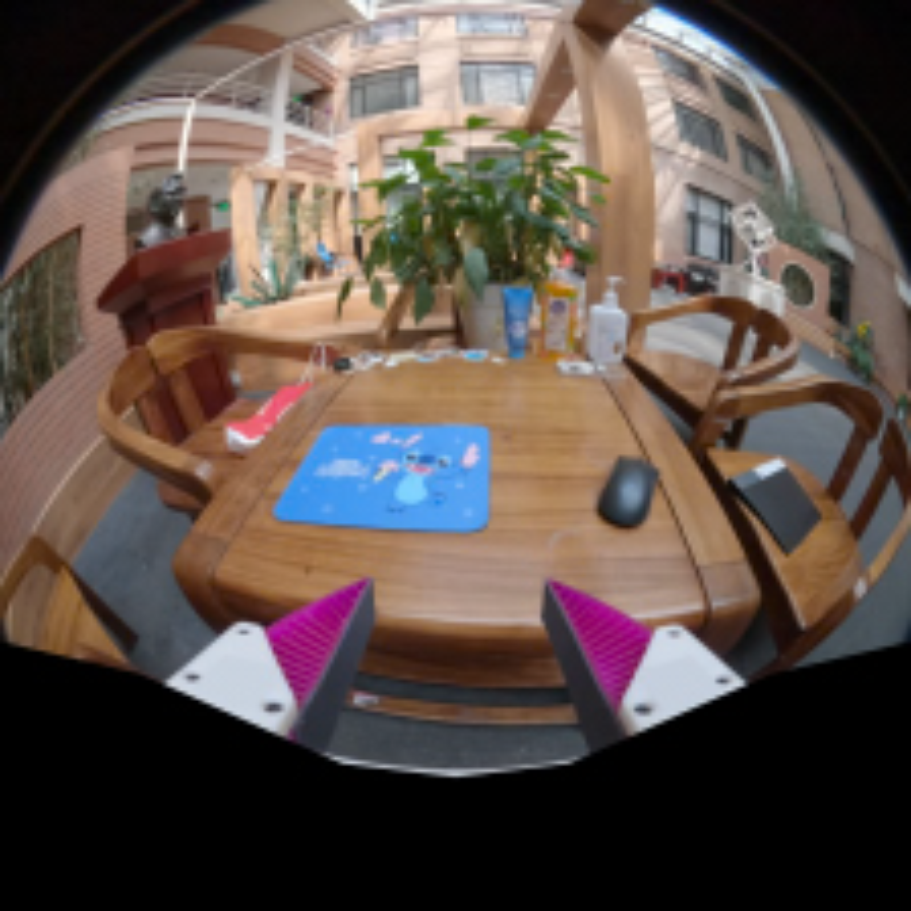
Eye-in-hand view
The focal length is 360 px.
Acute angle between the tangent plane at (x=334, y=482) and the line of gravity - 90°
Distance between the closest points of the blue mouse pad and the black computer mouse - 0.128 metres
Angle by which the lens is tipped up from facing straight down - 54°
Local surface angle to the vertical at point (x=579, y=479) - 90°
